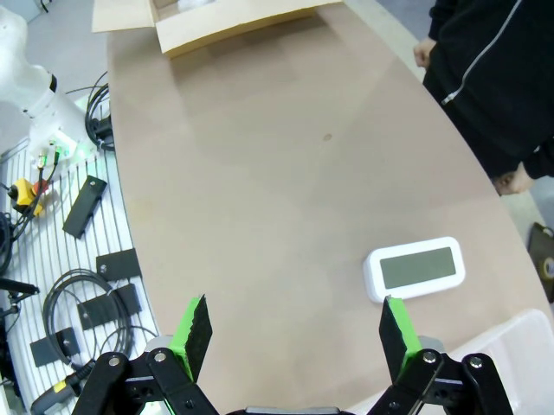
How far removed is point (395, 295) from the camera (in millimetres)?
373

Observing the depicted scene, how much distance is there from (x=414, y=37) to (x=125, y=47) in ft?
6.293

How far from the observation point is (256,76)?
1.848 ft

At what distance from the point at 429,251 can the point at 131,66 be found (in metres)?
0.699

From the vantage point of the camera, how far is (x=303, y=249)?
0.448 m

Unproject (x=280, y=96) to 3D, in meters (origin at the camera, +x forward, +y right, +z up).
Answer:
(0.544, 0.005, 0.215)

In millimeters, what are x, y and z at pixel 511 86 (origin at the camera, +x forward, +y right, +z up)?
(402, 405, 223)

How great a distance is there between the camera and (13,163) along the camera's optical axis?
0.717m

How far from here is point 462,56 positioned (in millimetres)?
469

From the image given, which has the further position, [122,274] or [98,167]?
[98,167]

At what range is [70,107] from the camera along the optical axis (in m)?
0.638

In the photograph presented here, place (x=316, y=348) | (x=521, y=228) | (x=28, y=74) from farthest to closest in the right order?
(x=521, y=228) → (x=28, y=74) → (x=316, y=348)

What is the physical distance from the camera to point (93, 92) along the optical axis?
0.755 m

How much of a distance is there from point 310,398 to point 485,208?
0.411 m

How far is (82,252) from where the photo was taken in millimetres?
617

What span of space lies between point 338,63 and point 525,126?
1.269ft

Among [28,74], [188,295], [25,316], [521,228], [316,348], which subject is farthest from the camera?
[521,228]

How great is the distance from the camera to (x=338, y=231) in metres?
0.454

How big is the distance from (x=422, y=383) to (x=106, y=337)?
64.4 cm

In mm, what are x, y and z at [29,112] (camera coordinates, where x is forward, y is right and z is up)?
(534, -572, 235)

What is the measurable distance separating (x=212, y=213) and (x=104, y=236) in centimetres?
33.0

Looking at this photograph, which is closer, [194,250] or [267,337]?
[267,337]
